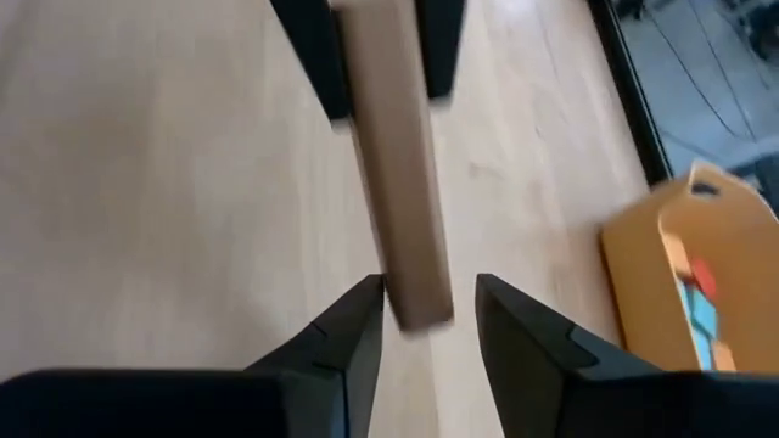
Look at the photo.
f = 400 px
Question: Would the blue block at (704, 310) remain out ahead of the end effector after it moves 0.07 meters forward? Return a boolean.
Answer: True

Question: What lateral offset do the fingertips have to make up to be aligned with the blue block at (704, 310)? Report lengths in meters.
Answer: 0.236 right

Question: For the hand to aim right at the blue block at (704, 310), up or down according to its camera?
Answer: down

